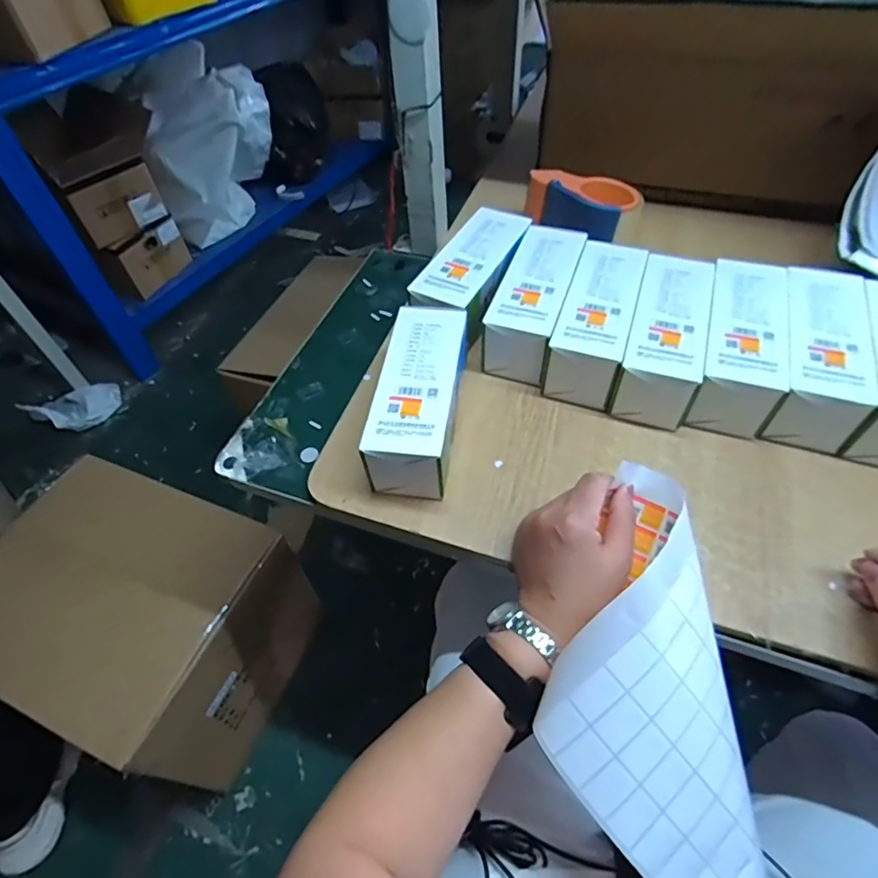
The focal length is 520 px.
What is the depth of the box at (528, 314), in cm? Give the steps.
Opposite edges: (552, 227), (502, 377)
Actual size ≈ 17.5 cm
Size in pixels = √((552 − 502)² + (377 − 227)²) = 158 px
Depth = focal length × actual size / size in pixels = 520 × 17.5 / 158 = 57.6 cm
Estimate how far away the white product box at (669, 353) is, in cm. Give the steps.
Opposite edges: (692, 259), (651, 427)
Actual size ≈ 17.6 cm
Size in pixels = √((692 − 651)² + (427 − 259)²) = 173 px
Depth = focal length × actual size / size in pixels = 520 × 17.6 / 173 = 52.9 cm
